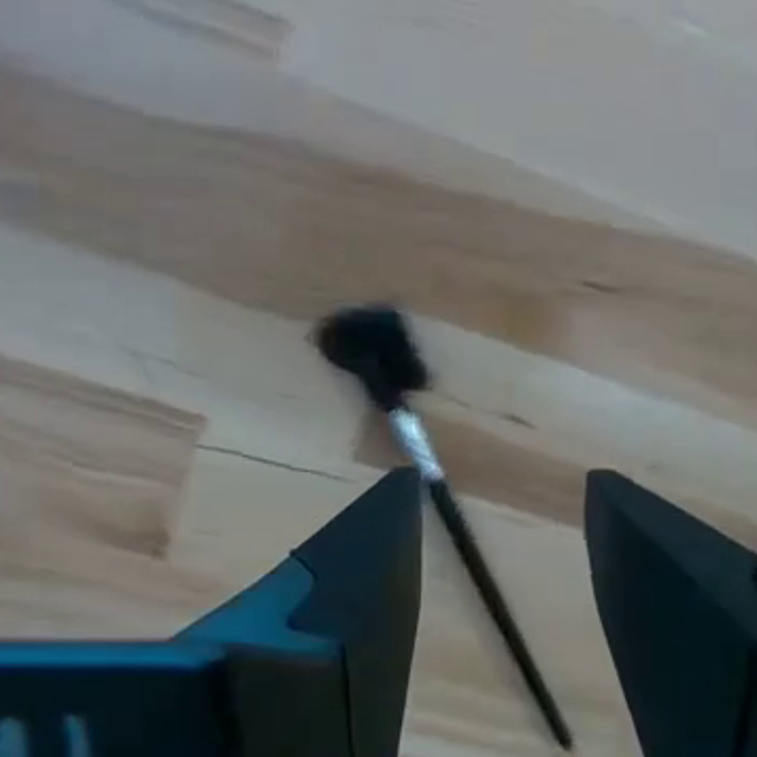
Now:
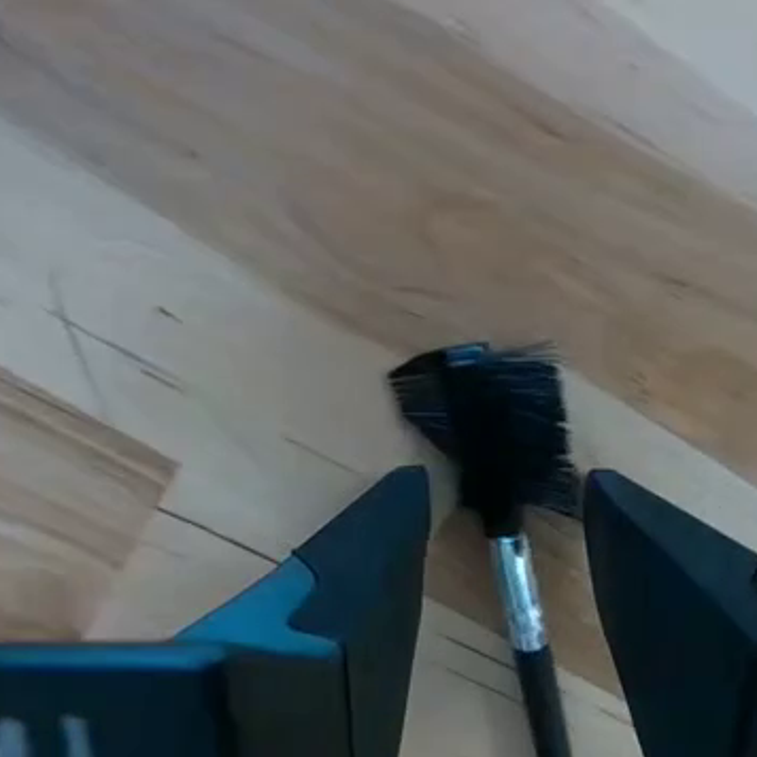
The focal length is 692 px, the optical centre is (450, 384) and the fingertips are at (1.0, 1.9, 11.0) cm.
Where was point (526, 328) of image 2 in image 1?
[381, 292]
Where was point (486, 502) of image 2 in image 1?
[384, 399]
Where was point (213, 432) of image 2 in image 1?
[221, 393]
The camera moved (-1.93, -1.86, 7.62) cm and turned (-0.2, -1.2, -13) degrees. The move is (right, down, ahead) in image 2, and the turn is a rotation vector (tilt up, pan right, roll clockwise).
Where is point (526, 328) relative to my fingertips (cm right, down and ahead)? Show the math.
In image 1: (381, 292)
Lens distortion: small
With the camera's turn undone = (381, 292) rotated by (0.2, 1.2, 13) degrees = (418, 278)
Parallax in x = 418 - 526 = -108 px
Pixels from centre = 418 - 450 = -32 px
Depth = (focal length · move right - pixels from centre · move ahead) / parallax = (692 · (-1.93) - (-32) · 7.62) / (-108) = (-1335.56 - (-243.84)) / (-108) = -1091.72 / (-108) = 10.1 cm
Right of the camera = (x - centre x) · depth / focal length = (526 - 450) · 10.1 / 692 = 1.1 cm
Down from the camera = (y - centre y) · depth / focal length = (328 - 384) · 10.1 / 692 = -0.8 cm
From the fingertips = (right, down, depth) - fingertips = (1.1, -0.8, 10.1) - (1.0, 1.9, 11.0) = (0.1, -2.7, -0.9) cm
Would the fingertips close on that exact spot? no
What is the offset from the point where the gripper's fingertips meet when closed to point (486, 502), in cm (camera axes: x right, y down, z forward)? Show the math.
In image 1: (384, 399)
Lens distortion: small
With the camera's turn undone = (384, 399) rotated by (0.2, 1.2, 13) degrees = (397, 383)
Parallax in y = 383 - 502 = -119 px
Pixels from centre = 383 - 384 = -1 px
Depth = (focal length · move down - pixels from centre · move ahead) / parallax = (692 · (-1.86) - (-1) · 7.62) / (-119) = (-1287.12 - (-7.62)) / (-119) = -1279.5 / (-119) = 10.8 cm
Right of the camera = (x - centre x) · depth / focal length = (486 - 450) · 10.8 / 692 = 0.6 cm
Down from the camera = (y - centre y) · depth / focal length = (502 - 384) · 10.8 / 692 = 1.8 cm
From the fingertips = (right, down, depth) - fingertips = (0.6, 1.8, 10.8) - (1.0, 1.9, 11.0) = (-0.4, -0.1, -0.2) cm
Would the fingertips close on that exact spot? yes
